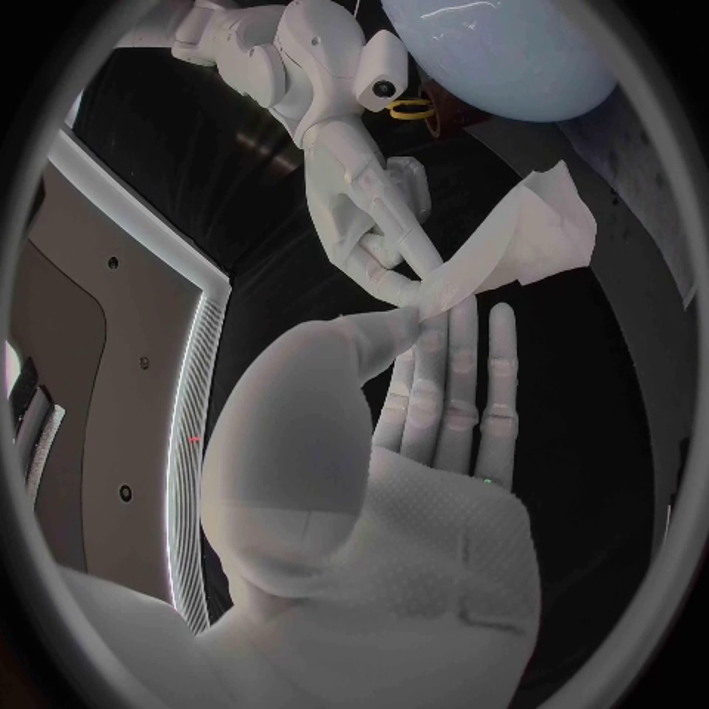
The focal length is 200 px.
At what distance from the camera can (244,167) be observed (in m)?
0.835

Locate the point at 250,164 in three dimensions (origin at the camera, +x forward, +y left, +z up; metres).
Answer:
(0.833, 0.593, 0.847)

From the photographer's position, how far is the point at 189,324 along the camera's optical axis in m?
1.084

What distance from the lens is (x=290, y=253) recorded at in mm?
1091

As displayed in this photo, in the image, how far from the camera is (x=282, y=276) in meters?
1.051

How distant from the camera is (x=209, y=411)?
108.7cm

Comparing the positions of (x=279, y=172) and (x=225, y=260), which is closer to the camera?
(x=279, y=172)

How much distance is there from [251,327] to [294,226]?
1.865 feet

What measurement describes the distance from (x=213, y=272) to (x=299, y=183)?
34.43 inches

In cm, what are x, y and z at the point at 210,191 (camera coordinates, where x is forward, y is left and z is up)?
(87.4, 89.2, 79.8)

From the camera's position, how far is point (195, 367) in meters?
1.084

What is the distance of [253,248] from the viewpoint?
1275mm

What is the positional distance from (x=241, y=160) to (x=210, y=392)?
1.154 meters

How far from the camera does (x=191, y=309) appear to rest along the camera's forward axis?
1.103 meters

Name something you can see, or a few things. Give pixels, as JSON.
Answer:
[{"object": "balloon", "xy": [504, 52]}, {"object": "mask", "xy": [517, 244]}]

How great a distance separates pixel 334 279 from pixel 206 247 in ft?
3.803
